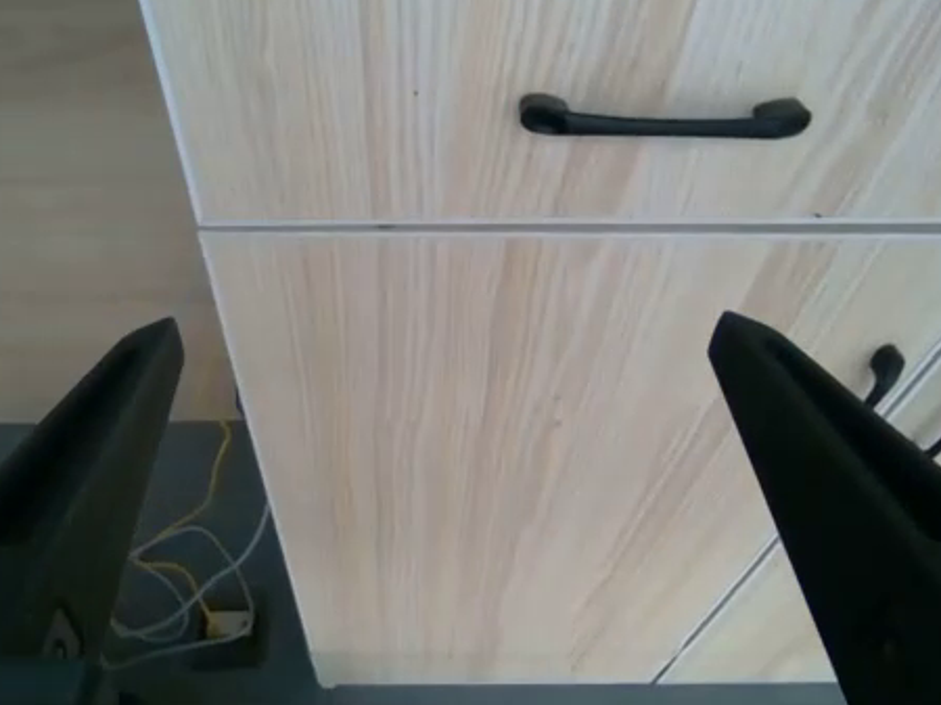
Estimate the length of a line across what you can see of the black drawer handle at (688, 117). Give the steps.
Real size ≈ 14.4 cm
Endpoints: (519, 113), (809, 120)
Apparent size = √((809 - 519)² + (120 - 113)²) = 290 px
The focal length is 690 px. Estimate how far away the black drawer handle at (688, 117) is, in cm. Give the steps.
Depth = focal length · real size / apparent size = 690 · 14.4 / 290 = 34.3 cm
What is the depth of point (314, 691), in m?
0.977
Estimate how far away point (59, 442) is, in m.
0.089
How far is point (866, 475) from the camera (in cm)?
8.7
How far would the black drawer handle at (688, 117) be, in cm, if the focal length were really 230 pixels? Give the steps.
Depth = focal length · real size / apparent size = 230 · 14.4 / 290 = 11.4 cm
